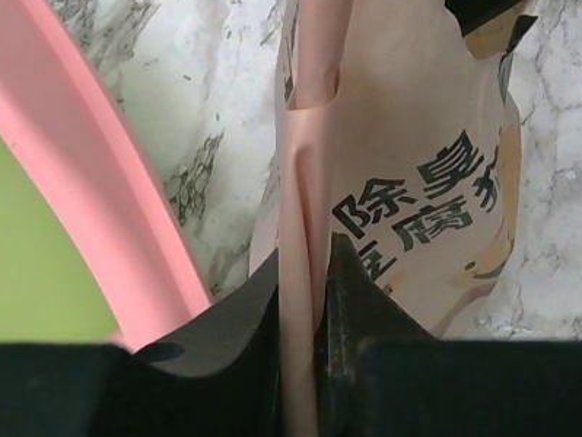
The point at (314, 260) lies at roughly 0.106m from the camera.
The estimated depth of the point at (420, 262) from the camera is 0.208m.
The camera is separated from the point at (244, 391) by 0.063m.
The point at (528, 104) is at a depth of 0.352m.
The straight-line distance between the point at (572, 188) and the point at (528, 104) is 0.061m.
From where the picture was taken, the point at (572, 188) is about 0.338m away.
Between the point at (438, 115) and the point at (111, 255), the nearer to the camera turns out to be the point at (438, 115).
